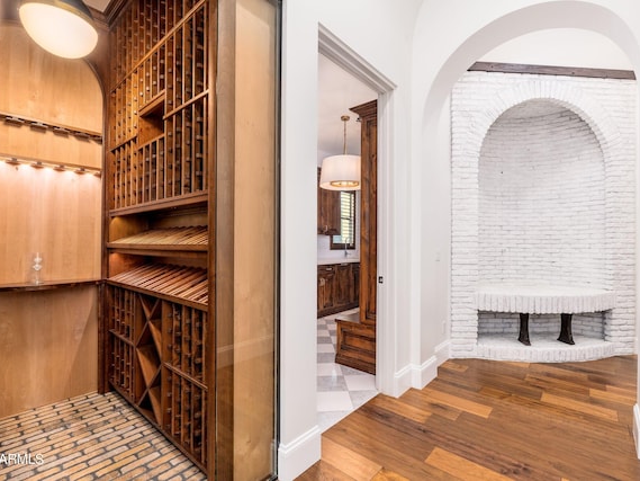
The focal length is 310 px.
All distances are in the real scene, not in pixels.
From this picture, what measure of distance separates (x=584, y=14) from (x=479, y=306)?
2.64 m

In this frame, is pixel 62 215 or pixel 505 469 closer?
pixel 505 469

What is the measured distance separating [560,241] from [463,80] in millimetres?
2418

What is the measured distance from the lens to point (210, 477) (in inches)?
56.8

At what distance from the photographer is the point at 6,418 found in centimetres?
193

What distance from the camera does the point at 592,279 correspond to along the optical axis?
372 centimetres

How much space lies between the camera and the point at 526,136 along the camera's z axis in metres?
4.22

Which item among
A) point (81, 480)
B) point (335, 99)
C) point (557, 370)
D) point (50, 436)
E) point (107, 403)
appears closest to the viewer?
point (81, 480)

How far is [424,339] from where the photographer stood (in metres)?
2.74

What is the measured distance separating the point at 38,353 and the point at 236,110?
2.17 meters

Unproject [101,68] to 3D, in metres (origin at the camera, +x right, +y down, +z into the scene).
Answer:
(-1.71, -1.35, 2.44)

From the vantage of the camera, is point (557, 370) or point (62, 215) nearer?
point (62, 215)

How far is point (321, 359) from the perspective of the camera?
3.36 meters

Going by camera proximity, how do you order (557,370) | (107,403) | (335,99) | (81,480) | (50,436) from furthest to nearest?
(335,99) → (557,370) → (107,403) → (50,436) → (81,480)

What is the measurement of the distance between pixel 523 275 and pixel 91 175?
16.2ft

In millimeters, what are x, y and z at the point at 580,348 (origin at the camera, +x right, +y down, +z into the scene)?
(2835, 1172, 3322)

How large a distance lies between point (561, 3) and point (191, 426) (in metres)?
3.57

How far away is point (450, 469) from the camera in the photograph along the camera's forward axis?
168 cm

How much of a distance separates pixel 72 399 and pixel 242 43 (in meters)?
2.70

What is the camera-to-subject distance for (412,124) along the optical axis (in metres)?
2.62

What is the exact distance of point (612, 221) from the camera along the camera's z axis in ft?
11.5

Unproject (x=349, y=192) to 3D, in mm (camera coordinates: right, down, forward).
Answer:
(643, -1063, 6764)
